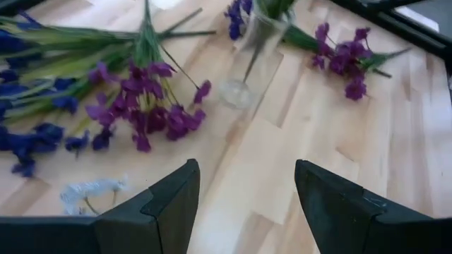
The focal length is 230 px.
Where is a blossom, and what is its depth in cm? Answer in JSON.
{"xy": [203, 90], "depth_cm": 30.9}
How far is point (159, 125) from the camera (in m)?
0.28
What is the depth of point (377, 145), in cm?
36.9
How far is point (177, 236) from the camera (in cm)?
7.4
